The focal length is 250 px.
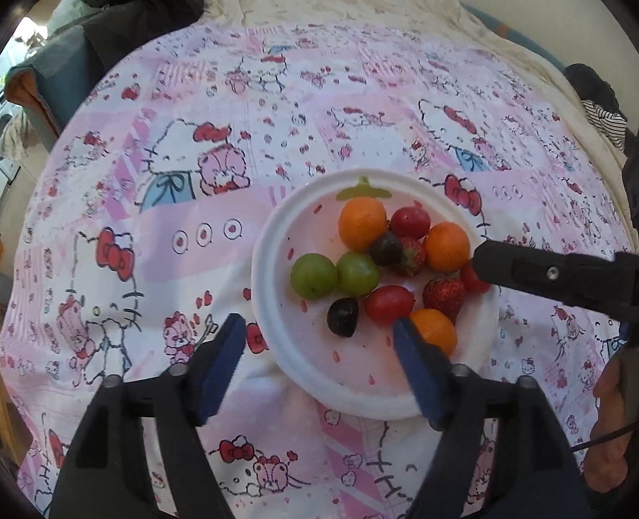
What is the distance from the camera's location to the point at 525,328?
0.169 metres

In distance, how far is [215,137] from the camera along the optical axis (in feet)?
0.711

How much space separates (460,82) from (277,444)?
0.593 metres

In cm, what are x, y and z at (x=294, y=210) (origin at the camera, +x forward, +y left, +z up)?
(18.9, 1.9, 3.7)

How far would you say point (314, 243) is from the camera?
19.7 centimetres

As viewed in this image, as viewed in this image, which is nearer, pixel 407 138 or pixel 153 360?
pixel 153 360

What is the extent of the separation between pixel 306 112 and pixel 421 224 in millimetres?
181

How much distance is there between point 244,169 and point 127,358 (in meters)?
0.180

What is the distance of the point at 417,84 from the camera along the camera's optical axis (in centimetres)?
30.7

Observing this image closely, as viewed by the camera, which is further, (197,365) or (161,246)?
(161,246)

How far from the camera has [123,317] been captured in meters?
0.146

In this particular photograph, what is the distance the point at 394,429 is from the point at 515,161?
1.178 ft

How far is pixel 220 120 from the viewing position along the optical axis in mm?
231

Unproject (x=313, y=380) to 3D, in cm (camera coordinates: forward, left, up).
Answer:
(14.0, 0.3, -7.3)

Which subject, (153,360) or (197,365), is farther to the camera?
(153,360)

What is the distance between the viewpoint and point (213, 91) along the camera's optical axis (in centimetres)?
25.1

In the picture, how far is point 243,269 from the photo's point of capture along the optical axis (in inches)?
6.84

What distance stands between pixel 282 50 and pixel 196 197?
0.343 m

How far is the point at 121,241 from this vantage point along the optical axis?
0.504 ft

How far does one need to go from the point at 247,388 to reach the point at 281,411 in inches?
1.05

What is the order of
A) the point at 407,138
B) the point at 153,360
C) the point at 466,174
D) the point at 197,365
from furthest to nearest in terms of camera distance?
the point at 407,138 → the point at 466,174 → the point at 153,360 → the point at 197,365

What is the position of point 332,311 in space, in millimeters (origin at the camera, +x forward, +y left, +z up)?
(170, -9, -35)

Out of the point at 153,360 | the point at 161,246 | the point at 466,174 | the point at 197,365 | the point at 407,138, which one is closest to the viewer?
the point at 197,365
